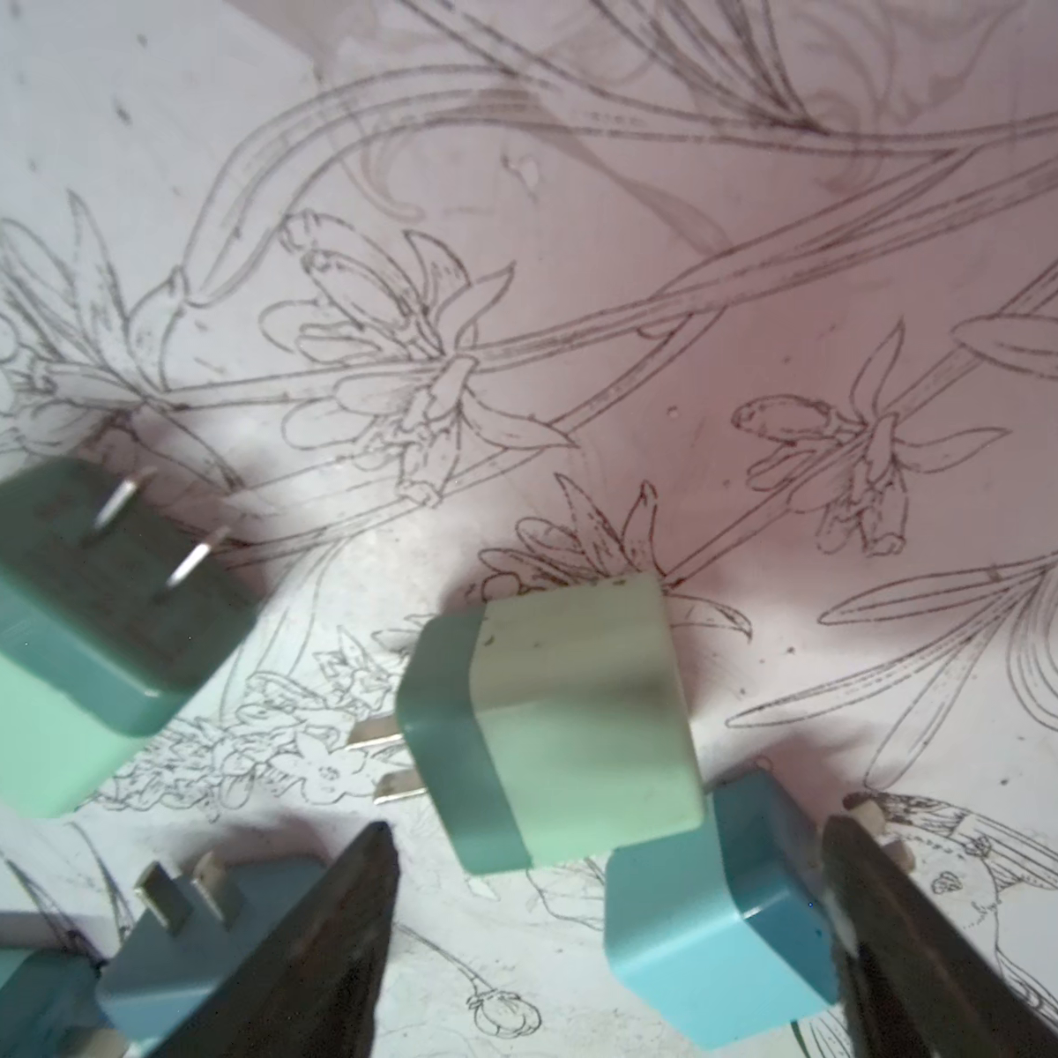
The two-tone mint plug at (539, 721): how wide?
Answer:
about 4.5 centimeters
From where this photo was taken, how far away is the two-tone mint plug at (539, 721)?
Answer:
about 9.5 centimeters
